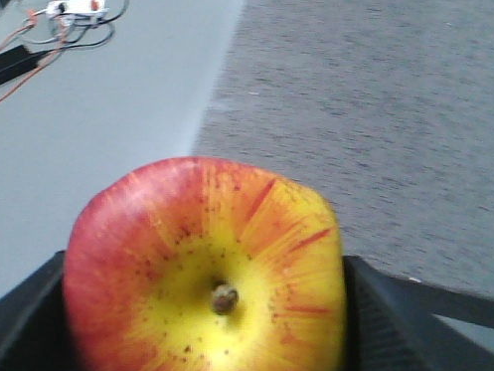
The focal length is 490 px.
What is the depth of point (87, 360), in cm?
7.2
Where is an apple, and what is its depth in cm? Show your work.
Position in the image: (205, 285)
Edges: (64, 288), (344, 288)
Span in pixels = 344 − 64 = 280 px
True span ≈ 5.6 cm
Distance = focal length × true span / span in pixels = 490 × 5.6 / 280 = 9.8 cm
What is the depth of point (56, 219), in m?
1.344
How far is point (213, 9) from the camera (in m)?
1.904
